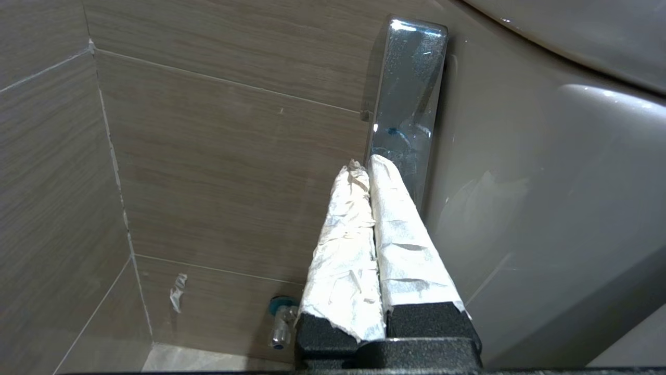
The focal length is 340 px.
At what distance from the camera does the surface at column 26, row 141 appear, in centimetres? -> 34.1
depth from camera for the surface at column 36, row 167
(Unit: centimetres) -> 35.9
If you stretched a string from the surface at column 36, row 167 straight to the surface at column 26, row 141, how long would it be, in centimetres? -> 3.2
